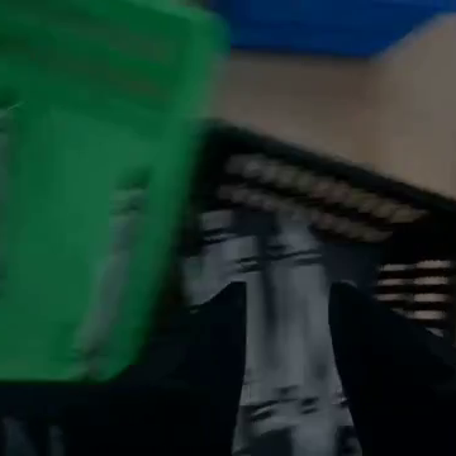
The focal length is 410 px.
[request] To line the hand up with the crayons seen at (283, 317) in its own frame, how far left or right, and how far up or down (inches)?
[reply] right: 0.1 in, down: 1.5 in
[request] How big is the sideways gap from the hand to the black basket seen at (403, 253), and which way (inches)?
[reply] right: 2.2 in
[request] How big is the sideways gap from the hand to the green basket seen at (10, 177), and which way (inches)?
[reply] left: 4.4 in
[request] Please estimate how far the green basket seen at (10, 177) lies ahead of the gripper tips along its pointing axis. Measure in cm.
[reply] about 7.1 cm
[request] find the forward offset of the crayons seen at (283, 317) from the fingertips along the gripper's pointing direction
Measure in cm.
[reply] about 5.6 cm
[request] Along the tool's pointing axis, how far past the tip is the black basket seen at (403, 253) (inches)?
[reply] about 2.8 in
